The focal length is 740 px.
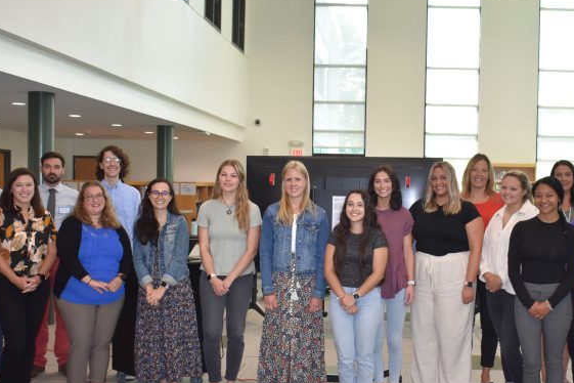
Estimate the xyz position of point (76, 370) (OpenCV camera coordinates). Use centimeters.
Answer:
(-130, 111, 467)

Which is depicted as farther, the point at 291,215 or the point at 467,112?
the point at 467,112

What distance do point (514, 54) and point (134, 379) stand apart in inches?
483

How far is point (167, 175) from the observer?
12.6 metres

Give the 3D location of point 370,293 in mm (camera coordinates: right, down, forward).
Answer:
(504, 611, 4401)

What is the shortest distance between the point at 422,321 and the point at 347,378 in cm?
58

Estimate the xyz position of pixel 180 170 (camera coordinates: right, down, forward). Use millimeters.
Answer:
(-2332, -447, 16787)

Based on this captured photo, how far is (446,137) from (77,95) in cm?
939

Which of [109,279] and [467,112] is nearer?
[109,279]

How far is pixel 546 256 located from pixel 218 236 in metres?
2.00

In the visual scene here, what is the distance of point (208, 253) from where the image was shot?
4691 mm

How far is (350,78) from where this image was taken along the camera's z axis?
1593 cm

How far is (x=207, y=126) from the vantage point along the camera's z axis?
1323 cm

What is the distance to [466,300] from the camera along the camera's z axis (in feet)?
14.3

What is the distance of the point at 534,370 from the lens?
408cm

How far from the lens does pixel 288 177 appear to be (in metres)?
4.53

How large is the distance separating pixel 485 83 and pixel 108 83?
30.3 ft

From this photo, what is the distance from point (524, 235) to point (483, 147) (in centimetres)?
1165

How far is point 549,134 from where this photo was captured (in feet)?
50.3

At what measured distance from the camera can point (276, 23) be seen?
53.0ft

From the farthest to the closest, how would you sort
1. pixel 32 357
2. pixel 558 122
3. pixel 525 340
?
pixel 558 122
pixel 32 357
pixel 525 340

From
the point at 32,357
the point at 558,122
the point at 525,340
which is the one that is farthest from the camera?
the point at 558,122

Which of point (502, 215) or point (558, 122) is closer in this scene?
point (502, 215)
